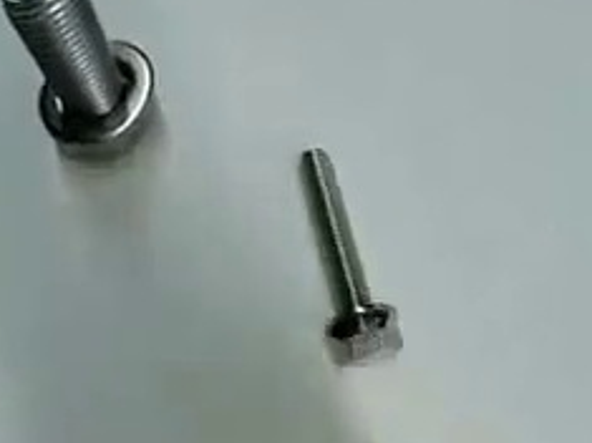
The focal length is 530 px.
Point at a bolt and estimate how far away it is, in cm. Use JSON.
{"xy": [364, 333], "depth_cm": 13.8}
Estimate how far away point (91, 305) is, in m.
0.140
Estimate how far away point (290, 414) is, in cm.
13.6
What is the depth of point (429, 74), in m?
0.171
